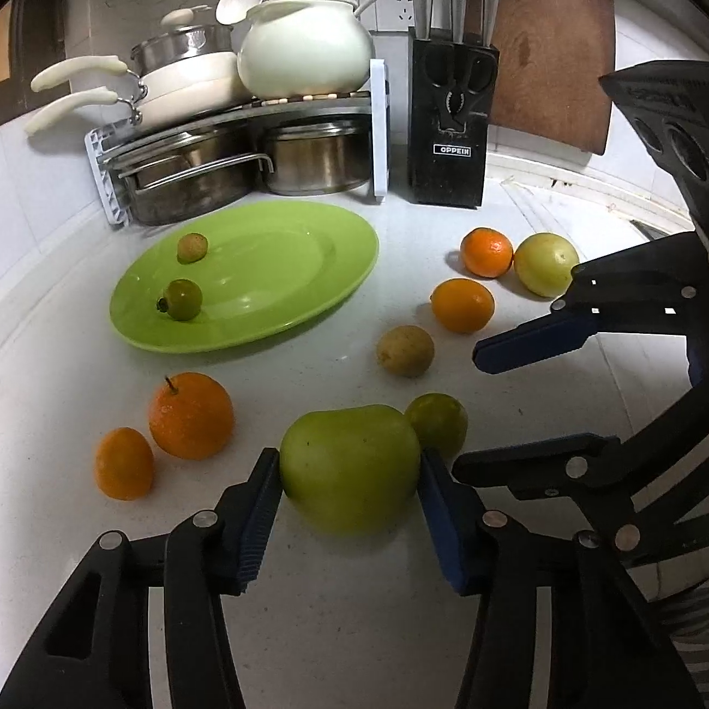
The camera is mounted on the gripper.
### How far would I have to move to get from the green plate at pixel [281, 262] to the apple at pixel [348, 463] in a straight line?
201 mm

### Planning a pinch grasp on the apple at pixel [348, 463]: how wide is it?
45 mm

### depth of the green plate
253 mm

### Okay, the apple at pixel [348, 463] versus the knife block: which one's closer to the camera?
The apple

